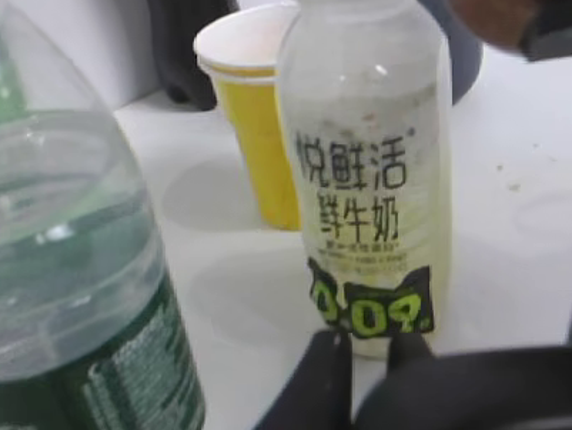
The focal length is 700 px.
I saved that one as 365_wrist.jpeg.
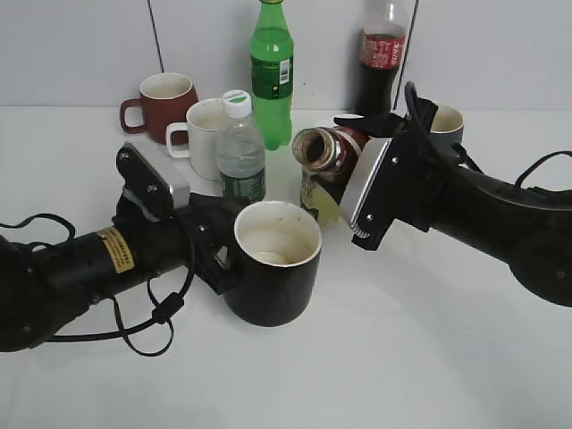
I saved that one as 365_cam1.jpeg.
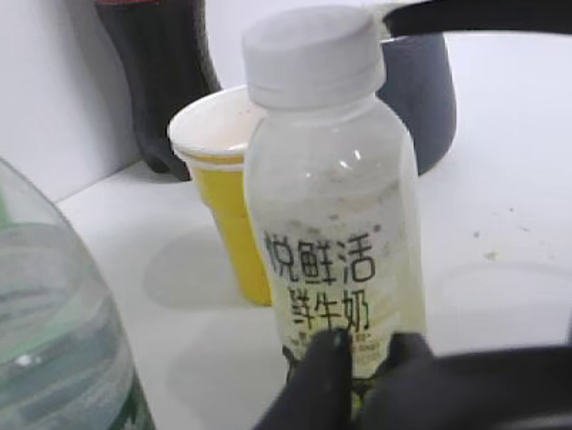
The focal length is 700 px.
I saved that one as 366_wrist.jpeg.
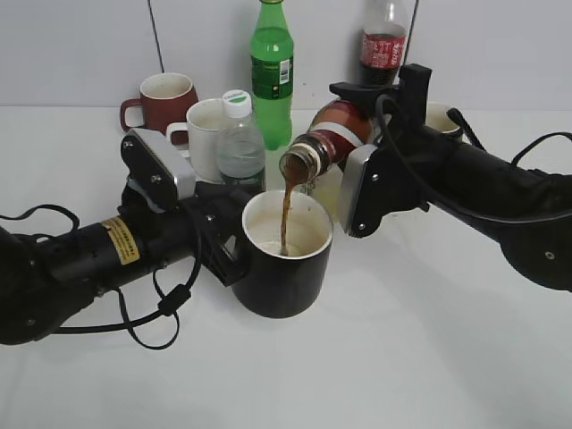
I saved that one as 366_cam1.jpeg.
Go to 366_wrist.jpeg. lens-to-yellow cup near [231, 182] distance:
28.8cm
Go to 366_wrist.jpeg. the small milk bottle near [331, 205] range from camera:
19.8cm
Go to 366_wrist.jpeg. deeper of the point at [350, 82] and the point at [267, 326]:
the point at [267, 326]
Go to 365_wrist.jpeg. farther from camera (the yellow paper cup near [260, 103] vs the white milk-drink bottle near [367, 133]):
the yellow paper cup
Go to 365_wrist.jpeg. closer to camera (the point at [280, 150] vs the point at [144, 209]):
the point at [144, 209]
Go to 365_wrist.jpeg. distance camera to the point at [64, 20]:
42.9cm
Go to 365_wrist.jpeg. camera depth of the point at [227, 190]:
36.2cm
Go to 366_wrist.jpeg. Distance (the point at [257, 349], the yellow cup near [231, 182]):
7.3cm
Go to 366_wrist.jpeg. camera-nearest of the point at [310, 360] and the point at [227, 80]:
the point at [310, 360]
